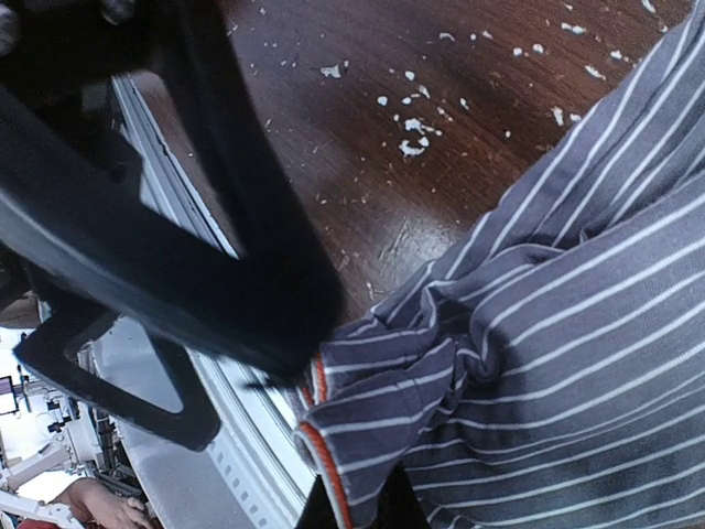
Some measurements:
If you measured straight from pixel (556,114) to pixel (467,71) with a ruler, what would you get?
~1.2 inches

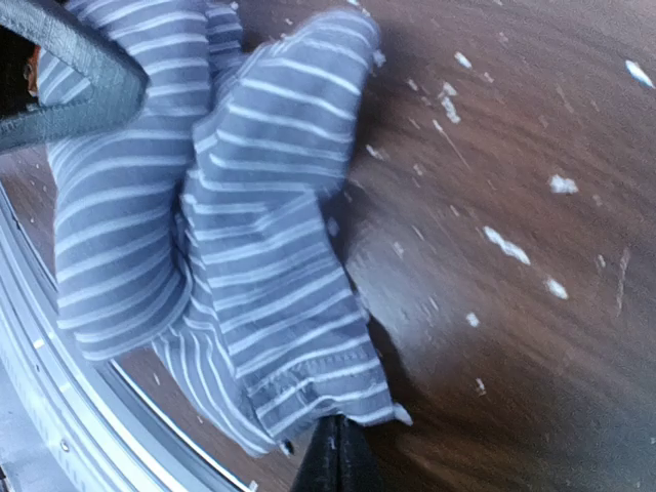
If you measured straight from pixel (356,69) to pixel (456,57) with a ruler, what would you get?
~1.3 inches

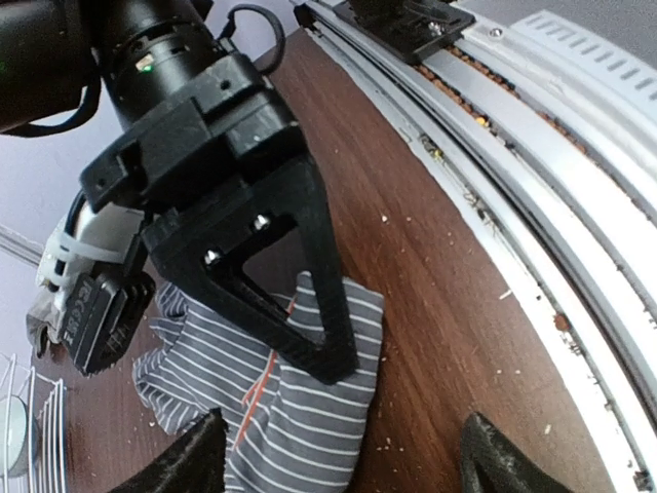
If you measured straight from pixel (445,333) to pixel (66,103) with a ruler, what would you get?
~7.4 inches

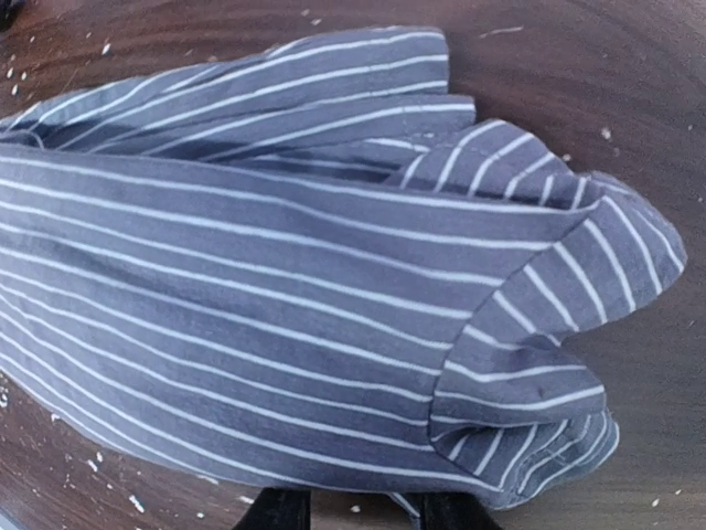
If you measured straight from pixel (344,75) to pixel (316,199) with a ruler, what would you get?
~1.2 inches

